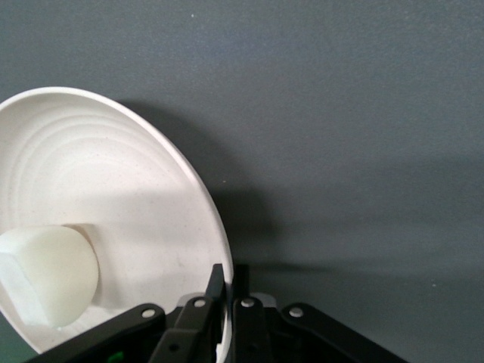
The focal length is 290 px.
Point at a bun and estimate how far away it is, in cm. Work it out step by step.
Pixel: (49, 274)
Endpoints: (49, 225), (49, 327)
Size in the image = 327 − 225 = 102 px
Real size ≈ 5.6 cm
Depth = focal length × real size / size in the image = 290 × 5.6 / 102 = 15.9 cm
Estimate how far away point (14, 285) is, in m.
0.154
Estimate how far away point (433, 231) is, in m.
0.148
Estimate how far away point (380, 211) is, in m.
0.152
